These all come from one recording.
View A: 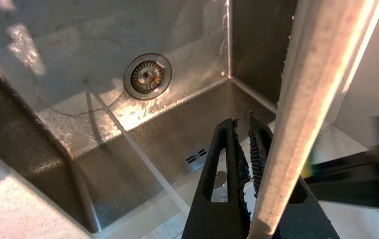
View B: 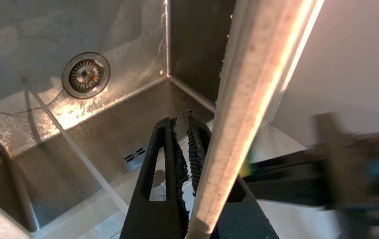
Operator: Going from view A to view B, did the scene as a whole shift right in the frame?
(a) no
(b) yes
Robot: a
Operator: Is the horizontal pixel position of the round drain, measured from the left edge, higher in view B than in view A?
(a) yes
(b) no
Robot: b
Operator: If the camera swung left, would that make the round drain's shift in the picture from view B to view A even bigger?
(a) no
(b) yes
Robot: b
